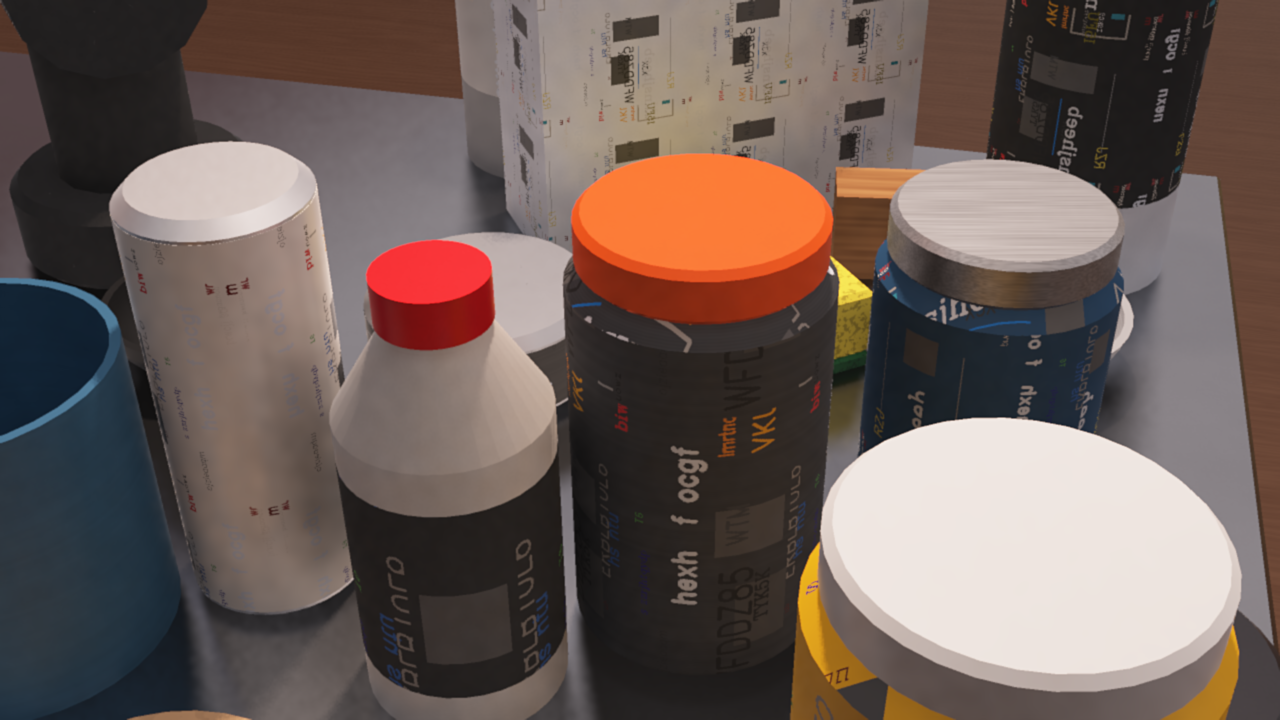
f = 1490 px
Query: Depth order question: does the bottle at (451, 496) come after the spot at (1129, 469) going away from the camera? (yes/no)
Result: yes
Query: Depth order question: does the jar at (698, 406) come after the spot at (304, 571) going away from the camera? (yes/no)
Result: no
Query: Depth order question: does the spot at (581, 278) come after the spot at (539, 82) going away from the camera? (yes/no)
Result: no
